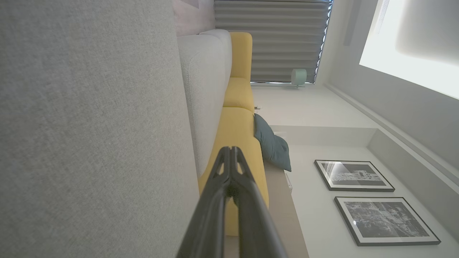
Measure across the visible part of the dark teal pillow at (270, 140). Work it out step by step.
Real size ≈ 47.8 cm
Opposite edges: (262, 117), (282, 169)
Size in the image = √((282 - 262)² + (169 - 117)²) = 56 px
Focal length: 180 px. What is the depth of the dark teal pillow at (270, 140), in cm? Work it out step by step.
Distance from the camera = focal length · real size / size in the image = 180 · 47.8 / 56 = 153.6 cm
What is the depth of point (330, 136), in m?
2.137
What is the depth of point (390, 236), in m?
1.186
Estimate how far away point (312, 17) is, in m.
3.117
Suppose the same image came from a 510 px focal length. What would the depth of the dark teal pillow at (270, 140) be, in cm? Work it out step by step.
Distance from the camera = focal length · real size / size in the image = 510 · 47.8 / 56 = 435.3 cm
